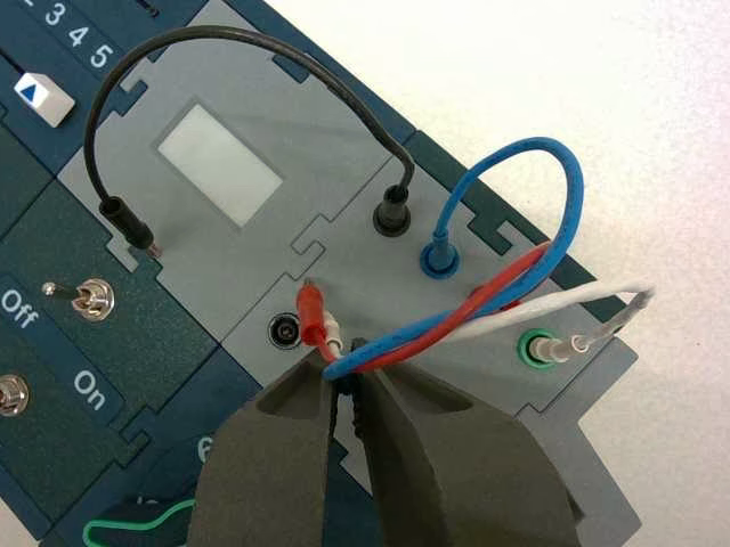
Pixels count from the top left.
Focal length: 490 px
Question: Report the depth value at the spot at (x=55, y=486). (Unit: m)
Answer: 0.177

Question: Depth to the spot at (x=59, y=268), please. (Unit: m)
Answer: 0.183

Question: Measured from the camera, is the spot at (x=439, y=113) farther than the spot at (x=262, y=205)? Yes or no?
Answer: yes

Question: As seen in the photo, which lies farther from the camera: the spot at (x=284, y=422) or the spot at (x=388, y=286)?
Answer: spot at (x=388, y=286)

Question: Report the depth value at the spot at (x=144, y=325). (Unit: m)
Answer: 0.180

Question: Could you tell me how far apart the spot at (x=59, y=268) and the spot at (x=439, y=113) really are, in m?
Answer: 0.200

